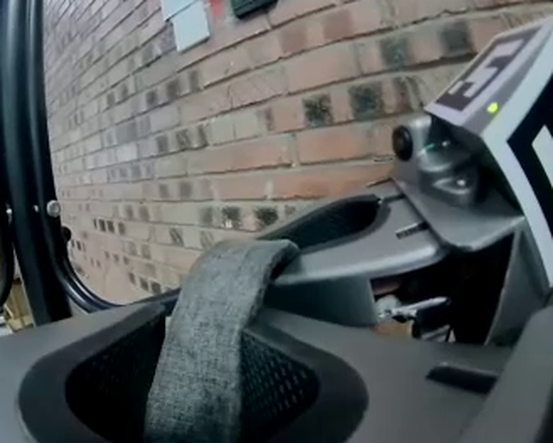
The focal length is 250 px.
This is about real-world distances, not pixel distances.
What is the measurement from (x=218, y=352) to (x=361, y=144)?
36.7 centimetres

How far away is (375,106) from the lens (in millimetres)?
362

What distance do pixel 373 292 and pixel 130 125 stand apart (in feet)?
2.22

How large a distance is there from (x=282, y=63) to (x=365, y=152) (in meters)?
0.20

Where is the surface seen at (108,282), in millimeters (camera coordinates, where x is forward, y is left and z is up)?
(823, 613, -258)

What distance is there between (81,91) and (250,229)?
0.77 m

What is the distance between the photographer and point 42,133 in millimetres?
110

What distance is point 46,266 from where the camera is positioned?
123mm

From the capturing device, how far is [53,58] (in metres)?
0.66

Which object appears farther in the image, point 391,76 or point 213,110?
point 213,110

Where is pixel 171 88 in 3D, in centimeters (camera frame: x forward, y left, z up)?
(48.2, 22.1, 29.9)

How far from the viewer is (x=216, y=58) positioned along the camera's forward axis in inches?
16.66

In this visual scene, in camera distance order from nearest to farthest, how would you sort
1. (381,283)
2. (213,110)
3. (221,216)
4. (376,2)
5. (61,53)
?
(381,283), (376,2), (213,110), (221,216), (61,53)

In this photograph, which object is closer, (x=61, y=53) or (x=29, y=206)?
(x=29, y=206)

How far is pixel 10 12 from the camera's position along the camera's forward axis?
0.238 feet

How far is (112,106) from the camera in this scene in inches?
22.73

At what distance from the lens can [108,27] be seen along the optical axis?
0.49 metres

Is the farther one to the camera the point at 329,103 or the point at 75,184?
the point at 75,184

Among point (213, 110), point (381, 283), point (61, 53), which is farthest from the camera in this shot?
point (61, 53)

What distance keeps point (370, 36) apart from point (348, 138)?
0.515 feet

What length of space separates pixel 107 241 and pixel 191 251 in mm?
413

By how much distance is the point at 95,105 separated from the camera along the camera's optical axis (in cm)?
60.8

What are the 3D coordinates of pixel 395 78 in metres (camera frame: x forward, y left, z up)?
(0.339, -0.182, 0.192)
